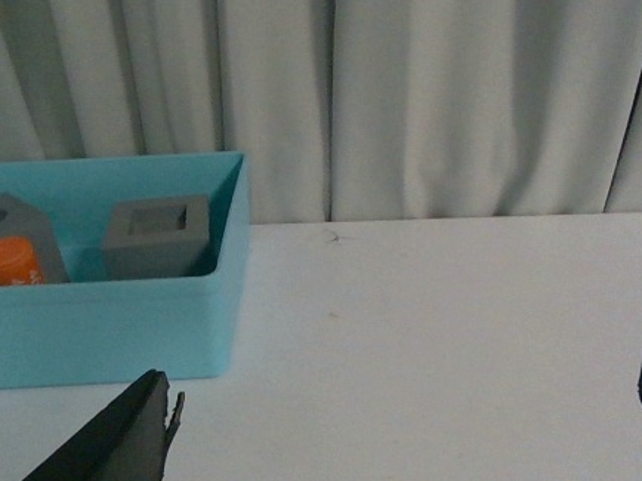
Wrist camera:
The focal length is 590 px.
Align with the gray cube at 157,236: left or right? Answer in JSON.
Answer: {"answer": "left"}
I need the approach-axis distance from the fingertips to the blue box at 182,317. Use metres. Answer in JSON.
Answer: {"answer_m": 0.269}
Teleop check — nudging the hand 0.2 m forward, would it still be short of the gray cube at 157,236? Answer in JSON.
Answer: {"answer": true}
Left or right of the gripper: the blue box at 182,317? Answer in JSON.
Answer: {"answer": "left"}
